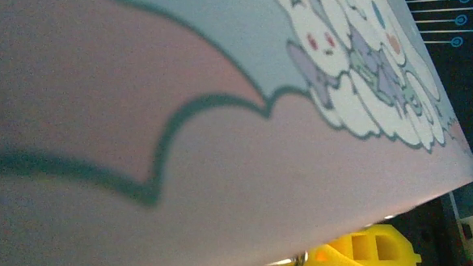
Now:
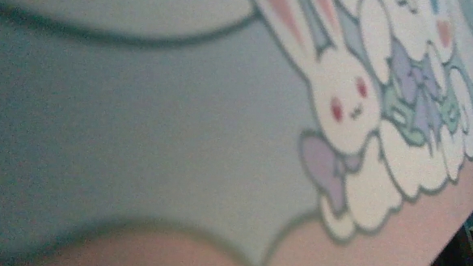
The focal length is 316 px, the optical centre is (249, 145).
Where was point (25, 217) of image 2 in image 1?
out of view
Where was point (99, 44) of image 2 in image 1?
out of view
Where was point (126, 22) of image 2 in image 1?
out of view
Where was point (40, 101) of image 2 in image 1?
out of view
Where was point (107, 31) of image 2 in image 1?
out of view
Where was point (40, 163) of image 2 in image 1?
out of view
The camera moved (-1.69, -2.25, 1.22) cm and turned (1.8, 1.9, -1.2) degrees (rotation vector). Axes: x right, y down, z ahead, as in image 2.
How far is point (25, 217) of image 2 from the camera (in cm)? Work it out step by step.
Same point in image 1: out of view, so can't triangulate
Depth: about 3.1 cm
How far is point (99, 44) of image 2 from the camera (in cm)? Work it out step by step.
Same point in image 1: out of view, so can't triangulate
Depth: about 3.6 cm
